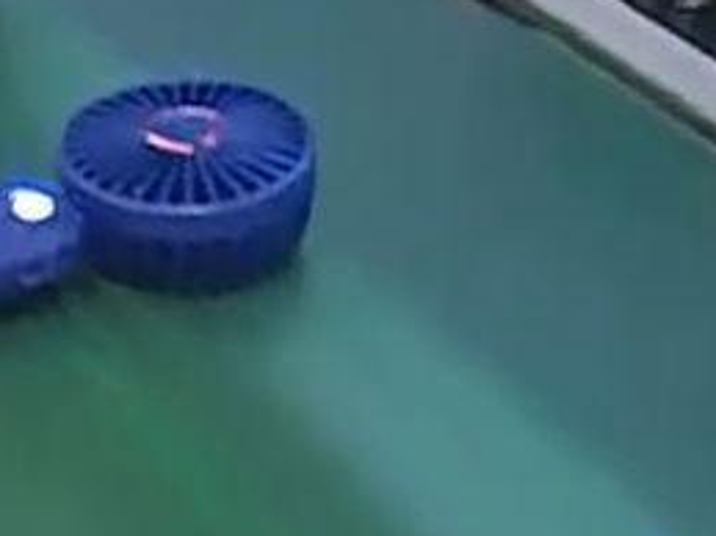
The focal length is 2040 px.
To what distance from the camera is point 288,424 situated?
64.0 centimetres

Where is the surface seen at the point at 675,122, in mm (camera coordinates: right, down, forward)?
(131, -60, 836)

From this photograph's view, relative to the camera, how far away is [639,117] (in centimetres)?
85.6

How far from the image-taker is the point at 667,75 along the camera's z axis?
34.53 inches

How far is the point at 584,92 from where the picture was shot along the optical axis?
2.887 feet

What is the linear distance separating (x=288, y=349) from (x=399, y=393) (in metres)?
0.041

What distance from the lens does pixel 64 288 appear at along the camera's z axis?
688 mm

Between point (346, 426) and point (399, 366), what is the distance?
0.032 meters

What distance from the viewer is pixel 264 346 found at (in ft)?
2.222

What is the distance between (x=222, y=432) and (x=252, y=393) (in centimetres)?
2.3

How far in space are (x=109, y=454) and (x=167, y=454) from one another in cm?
1.8

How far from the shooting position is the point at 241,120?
724 millimetres

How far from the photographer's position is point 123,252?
2.264ft

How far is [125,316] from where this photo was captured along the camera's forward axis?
68.8 centimetres

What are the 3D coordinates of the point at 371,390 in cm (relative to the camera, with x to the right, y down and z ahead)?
(0.5, 3.9, 65.7)

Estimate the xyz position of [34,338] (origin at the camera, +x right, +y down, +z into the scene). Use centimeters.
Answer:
(-10.5, 2.3, 67.4)
